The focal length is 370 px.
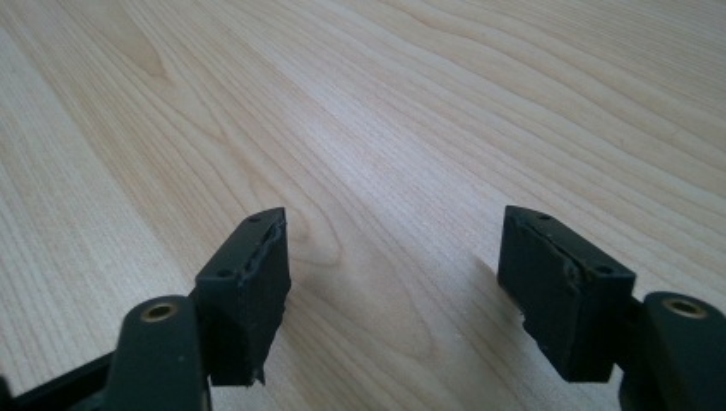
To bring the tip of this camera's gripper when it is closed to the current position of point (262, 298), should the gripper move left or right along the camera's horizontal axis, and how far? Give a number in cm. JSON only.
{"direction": "left", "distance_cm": 2.8}

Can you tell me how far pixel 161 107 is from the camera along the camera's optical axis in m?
0.153

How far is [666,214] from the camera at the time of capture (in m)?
0.119

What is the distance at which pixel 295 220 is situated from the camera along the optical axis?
4.81 inches

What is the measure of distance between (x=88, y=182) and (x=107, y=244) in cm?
3.0

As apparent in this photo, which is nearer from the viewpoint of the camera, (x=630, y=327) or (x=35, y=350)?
(x=630, y=327)

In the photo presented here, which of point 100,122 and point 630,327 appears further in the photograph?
point 100,122

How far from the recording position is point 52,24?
7.39 inches

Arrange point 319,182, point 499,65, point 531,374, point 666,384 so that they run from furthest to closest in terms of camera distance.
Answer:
point 499,65, point 319,182, point 531,374, point 666,384

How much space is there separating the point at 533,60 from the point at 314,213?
4.60 inches

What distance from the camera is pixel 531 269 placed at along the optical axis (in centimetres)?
7.8

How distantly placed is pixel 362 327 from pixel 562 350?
0.167 ft

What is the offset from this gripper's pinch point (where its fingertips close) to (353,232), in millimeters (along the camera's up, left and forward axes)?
(-2, 12, 7)

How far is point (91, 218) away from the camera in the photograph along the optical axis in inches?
4.92

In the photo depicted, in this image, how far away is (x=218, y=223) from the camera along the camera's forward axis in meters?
0.122

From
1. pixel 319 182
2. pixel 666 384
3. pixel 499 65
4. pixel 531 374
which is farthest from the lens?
pixel 499 65

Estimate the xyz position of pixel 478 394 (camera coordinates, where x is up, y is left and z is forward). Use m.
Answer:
(-0.048, -0.029, 0.093)

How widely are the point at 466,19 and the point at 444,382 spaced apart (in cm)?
16.0

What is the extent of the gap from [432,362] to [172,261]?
3.28 inches

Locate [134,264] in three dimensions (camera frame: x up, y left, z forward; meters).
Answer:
(-0.019, 0.071, 0.116)

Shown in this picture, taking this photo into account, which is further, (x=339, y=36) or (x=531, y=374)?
(x=339, y=36)

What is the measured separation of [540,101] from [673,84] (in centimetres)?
5.6

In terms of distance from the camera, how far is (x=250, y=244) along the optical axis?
0.073 meters

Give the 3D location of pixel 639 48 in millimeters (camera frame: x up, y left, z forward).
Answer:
(69, -121, 162)

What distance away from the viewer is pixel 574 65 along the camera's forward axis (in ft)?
0.516

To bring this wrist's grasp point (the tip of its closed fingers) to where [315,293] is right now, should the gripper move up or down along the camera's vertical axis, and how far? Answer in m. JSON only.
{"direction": "down", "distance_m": 0.019}

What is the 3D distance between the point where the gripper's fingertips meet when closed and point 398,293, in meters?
0.020
